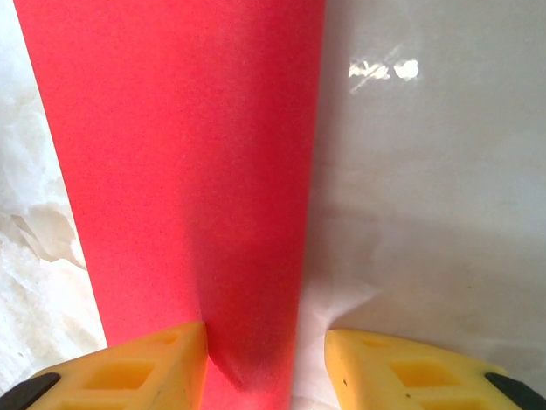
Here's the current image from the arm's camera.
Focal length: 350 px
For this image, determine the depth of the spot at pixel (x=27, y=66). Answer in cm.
9.7

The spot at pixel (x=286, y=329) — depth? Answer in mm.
91

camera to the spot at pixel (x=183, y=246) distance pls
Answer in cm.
9.1

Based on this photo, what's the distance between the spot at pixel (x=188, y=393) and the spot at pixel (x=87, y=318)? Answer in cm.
9.1

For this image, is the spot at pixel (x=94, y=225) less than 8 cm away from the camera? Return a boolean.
false

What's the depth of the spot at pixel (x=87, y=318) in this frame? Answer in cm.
14.5

